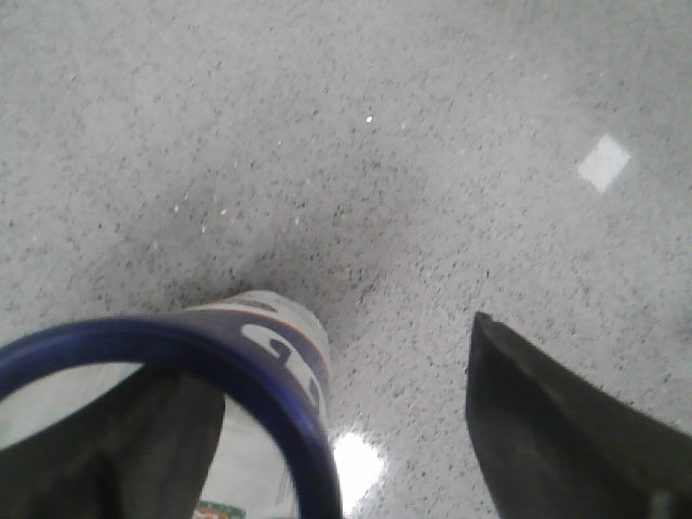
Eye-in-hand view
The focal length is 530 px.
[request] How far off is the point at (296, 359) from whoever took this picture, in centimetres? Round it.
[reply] about 14 centimetres
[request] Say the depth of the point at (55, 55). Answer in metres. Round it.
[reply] about 0.33 metres
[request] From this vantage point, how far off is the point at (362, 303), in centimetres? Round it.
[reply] about 33 centimetres
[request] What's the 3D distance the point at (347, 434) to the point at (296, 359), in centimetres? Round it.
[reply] about 19 centimetres
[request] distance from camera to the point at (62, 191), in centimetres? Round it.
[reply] about 31 centimetres
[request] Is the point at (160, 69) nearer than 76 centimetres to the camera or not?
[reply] yes
